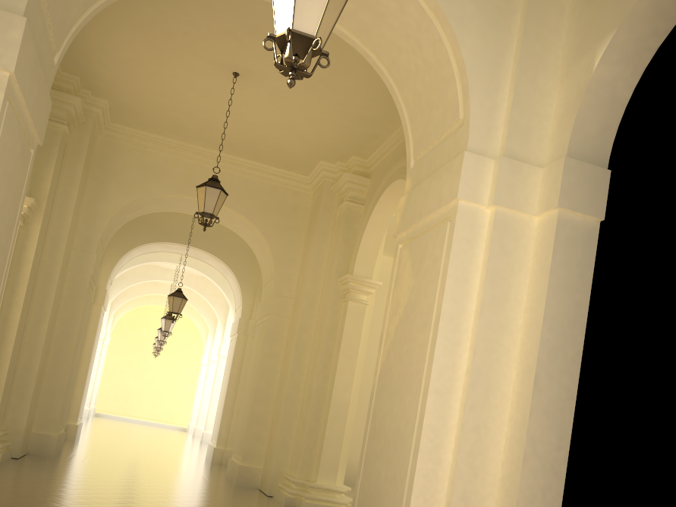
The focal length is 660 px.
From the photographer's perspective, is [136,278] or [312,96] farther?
[136,278]

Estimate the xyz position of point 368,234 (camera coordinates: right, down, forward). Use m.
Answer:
(0.54, -0.32, 12.12)

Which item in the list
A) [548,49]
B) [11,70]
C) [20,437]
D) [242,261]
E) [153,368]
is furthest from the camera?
[153,368]

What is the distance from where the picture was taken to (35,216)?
11168mm

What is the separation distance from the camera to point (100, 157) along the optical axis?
44.1ft

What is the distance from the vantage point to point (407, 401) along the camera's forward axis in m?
5.77

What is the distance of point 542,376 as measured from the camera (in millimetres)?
5282

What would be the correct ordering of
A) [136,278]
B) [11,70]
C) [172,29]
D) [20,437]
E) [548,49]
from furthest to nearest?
[136,278], [20,437], [172,29], [548,49], [11,70]

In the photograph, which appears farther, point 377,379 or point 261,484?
point 261,484

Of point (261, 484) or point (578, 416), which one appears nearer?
point (578, 416)

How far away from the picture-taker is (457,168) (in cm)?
594

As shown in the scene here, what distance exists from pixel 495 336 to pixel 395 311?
1.29 meters

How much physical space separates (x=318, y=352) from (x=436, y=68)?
689 centimetres

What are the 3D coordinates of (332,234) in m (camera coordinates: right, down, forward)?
(-0.11, -0.36, 13.28)

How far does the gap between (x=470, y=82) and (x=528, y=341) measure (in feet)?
7.56

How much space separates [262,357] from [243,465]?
88.5 inches

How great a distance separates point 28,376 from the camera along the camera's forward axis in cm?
1130

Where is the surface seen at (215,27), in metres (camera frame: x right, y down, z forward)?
(-1.69, -3.06, 9.67)

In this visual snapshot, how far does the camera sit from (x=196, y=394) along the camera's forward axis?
3335cm

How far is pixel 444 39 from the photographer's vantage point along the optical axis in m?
6.31

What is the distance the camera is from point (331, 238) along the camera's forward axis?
13255 millimetres

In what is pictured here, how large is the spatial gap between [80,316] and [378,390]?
8.22 metres

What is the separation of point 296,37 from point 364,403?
51.7 feet
